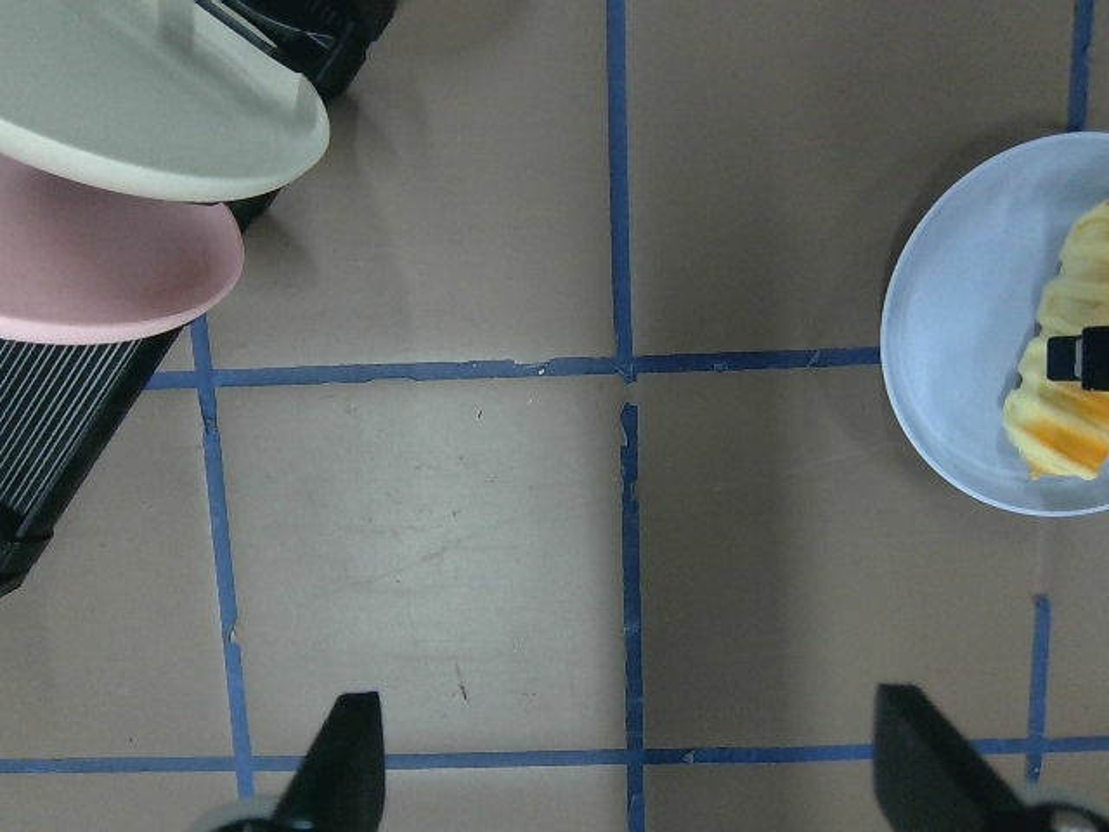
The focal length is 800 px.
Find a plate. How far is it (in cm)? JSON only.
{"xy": [976, 264], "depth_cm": 43.9}
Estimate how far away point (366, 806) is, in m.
0.14
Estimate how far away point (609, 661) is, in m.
0.48
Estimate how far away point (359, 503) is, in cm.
47.1
